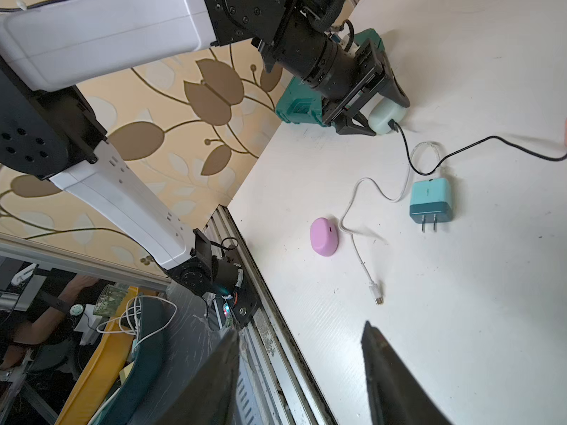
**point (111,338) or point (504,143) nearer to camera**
I'd say point (504,143).

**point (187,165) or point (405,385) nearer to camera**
I'd say point (405,385).

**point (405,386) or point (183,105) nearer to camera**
I'd say point (405,386).

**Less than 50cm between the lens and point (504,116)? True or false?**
true

